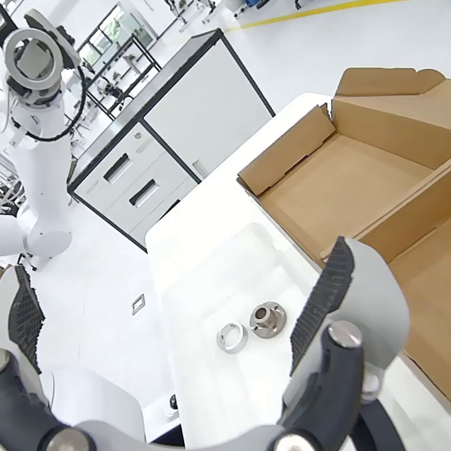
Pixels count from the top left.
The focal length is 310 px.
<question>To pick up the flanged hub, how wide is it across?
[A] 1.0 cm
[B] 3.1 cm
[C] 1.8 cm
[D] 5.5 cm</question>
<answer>D</answer>
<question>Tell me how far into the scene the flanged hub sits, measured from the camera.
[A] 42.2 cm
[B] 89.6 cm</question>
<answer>A</answer>
